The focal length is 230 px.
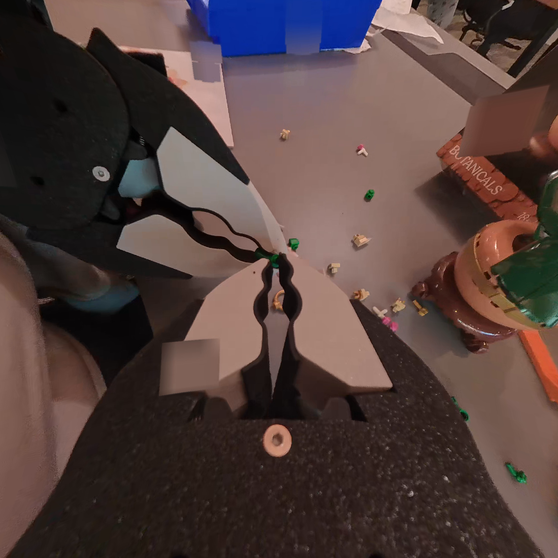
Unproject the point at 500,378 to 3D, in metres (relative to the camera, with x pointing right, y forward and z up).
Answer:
(0.182, 0.192, -0.081)

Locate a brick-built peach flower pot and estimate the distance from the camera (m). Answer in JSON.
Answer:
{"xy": [483, 286], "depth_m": 0.158}

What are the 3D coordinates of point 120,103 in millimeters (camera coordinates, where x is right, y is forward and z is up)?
(-60, 89, 67)

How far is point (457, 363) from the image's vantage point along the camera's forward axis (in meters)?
0.193

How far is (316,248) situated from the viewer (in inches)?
8.82

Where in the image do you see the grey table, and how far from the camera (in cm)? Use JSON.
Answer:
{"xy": [332, 105], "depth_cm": 33.5}

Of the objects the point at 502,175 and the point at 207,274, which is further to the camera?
the point at 502,175

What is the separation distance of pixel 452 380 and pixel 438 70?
554 millimetres

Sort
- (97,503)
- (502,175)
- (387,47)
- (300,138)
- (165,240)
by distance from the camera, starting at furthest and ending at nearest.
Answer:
(387,47) → (300,138) → (502,175) → (165,240) → (97,503)

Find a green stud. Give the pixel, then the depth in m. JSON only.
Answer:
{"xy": [369, 194], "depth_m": 0.257}

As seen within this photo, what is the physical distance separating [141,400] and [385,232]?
0.248 metres

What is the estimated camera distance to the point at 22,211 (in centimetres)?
9.6

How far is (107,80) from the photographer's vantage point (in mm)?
85

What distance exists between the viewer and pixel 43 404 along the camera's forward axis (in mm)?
123

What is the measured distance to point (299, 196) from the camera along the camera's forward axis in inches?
9.85

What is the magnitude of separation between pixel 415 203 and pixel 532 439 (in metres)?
0.231

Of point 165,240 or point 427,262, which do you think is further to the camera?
point 427,262

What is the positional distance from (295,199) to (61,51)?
192 millimetres

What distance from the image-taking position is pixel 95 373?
20.0 cm

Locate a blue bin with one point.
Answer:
[289, 24]

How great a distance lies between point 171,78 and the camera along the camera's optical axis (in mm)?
305
